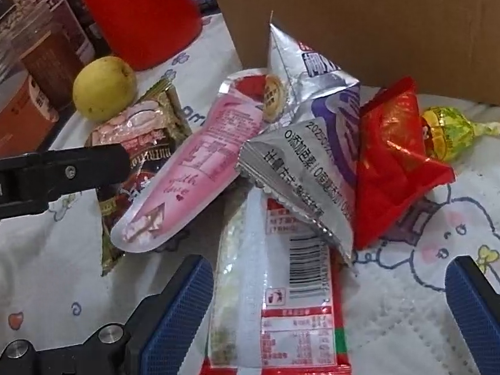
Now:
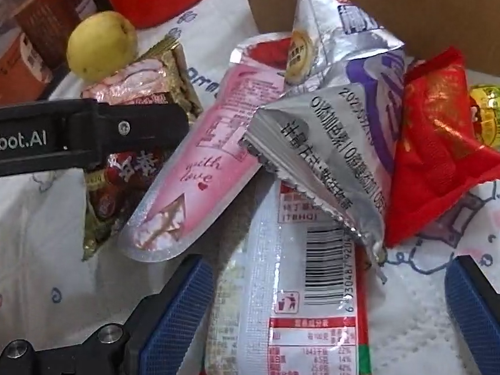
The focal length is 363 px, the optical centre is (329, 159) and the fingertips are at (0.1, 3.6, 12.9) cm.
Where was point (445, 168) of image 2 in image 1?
[399, 180]
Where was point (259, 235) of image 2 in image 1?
[251, 244]
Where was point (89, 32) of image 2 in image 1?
[93, 75]
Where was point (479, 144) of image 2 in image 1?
[427, 158]
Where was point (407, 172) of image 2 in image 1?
[368, 185]
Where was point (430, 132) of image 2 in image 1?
[384, 151]
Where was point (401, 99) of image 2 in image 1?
[357, 126]
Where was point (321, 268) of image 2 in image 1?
[303, 268]
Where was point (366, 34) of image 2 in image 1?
[326, 76]
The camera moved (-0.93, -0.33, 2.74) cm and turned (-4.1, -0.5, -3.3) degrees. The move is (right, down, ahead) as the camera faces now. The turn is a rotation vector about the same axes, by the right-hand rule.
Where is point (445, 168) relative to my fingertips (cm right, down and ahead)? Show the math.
Same point in image 1: (399, 180)
Lens distortion: too large to triangulate
Depth ≈ 11.5 cm
Right of the camera = (x - centre x) * depth / focal length = (445 - 329) * 11.5 / 363 = 3.7 cm
Down from the camera = (y - centre y) * depth / focal length = (168 - 159) * 11.5 / 363 = 0.3 cm
Offset = (right, down, depth) - fingertips = (3.7, 0.3, 11.5) - (0.1, 3.6, 12.9) = (3.6, -3.3, -1.4) cm
Between the fingers? no
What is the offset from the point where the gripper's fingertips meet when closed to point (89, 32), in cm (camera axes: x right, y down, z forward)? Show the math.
Same point in image 1: (93, 75)
Lens distortion: too large to triangulate
Depth ≈ 20.6 cm
Right of the camera ≈ -17.1 cm
Down from the camera ≈ -9.1 cm
Offset = (right, down, depth) - fingertips = (-17.1, -9.1, 20.6) - (0.1, 3.6, 12.9) = (-17.2, -12.7, 7.7) cm
Between the fingers? no
